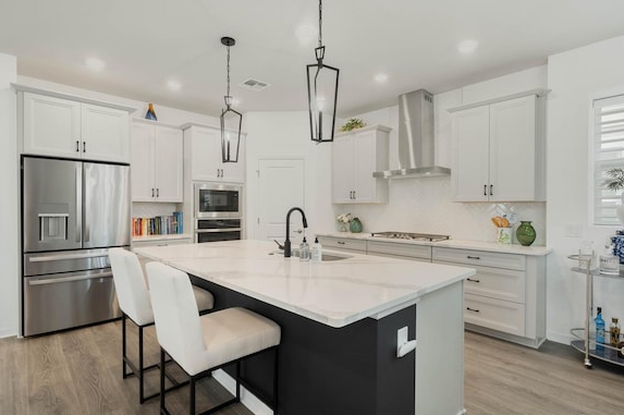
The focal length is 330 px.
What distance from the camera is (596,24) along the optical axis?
2.70m

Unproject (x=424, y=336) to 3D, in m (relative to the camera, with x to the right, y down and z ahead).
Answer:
(0.58, 0.66, 1.70)

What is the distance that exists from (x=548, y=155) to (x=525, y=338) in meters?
1.80

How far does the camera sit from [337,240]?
4.85 meters

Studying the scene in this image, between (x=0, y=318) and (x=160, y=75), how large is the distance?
2989 mm

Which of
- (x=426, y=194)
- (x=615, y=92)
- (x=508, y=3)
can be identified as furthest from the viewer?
(x=426, y=194)

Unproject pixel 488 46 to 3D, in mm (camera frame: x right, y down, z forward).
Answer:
(1643, -1498, 3083)

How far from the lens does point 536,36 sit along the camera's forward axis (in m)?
2.90

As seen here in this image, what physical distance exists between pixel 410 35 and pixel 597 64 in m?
1.76

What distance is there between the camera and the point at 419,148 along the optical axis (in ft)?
14.3

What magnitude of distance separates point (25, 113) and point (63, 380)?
2.56 m

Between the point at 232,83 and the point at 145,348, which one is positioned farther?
the point at 232,83

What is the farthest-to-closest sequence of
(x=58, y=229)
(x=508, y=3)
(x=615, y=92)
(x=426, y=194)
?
1. (x=426, y=194)
2. (x=58, y=229)
3. (x=615, y=92)
4. (x=508, y=3)

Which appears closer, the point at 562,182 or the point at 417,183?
the point at 562,182

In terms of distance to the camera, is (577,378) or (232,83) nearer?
(577,378)

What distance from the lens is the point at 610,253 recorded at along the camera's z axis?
2.87 metres

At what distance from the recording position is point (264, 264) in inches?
85.4

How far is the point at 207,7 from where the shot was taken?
2560mm

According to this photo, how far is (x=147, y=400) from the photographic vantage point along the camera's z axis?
2247mm

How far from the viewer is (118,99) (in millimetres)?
4589

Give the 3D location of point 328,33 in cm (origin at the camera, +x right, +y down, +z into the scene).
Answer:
(15, -152, 291)

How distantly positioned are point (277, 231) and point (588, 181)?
3868 mm

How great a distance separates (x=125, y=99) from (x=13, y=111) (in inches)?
55.8
